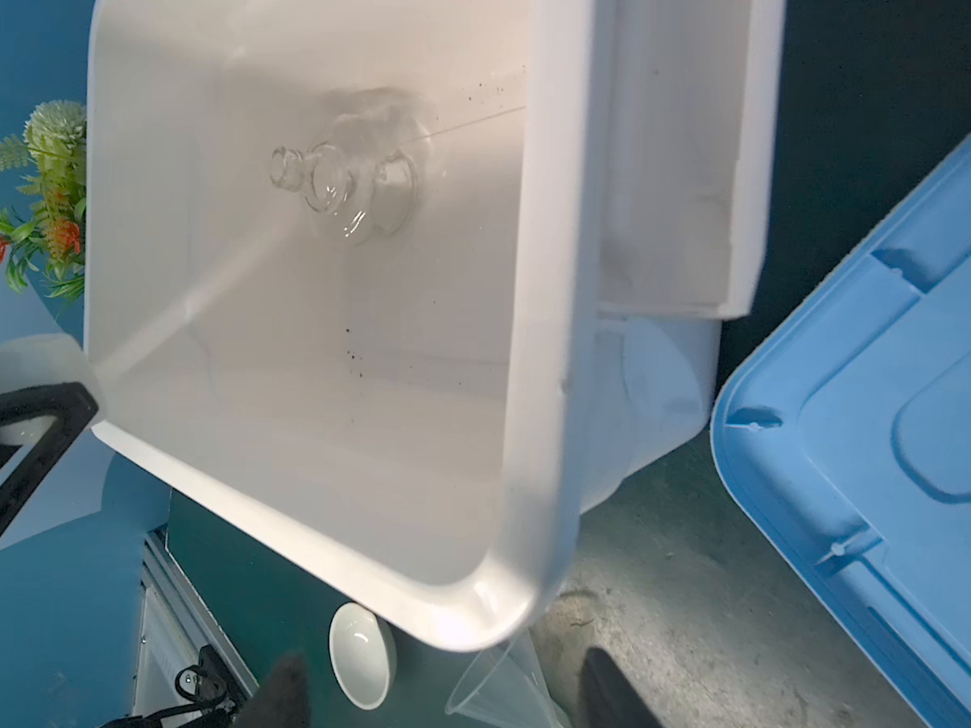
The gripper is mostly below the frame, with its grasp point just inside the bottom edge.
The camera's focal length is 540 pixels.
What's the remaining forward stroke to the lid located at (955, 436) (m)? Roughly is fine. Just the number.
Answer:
0.09
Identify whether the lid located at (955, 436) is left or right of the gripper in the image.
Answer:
right
